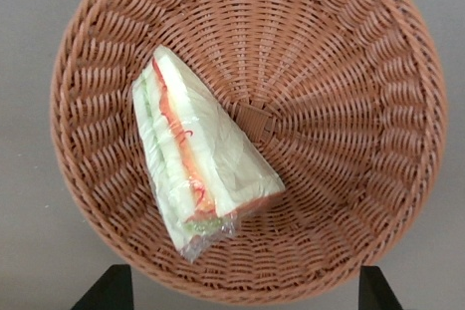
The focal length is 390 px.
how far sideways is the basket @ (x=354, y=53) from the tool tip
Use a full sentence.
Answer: Compared with the fingertips, the basket sits off to the side by 7.5 centimetres to the right.
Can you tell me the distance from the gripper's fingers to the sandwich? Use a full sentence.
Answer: The sandwich sits 9.7 centimetres from the gripper's fingertips.
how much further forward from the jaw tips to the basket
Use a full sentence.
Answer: Looking down the gripper's axis, the fingertips are behind the basket by 16.6 centimetres.
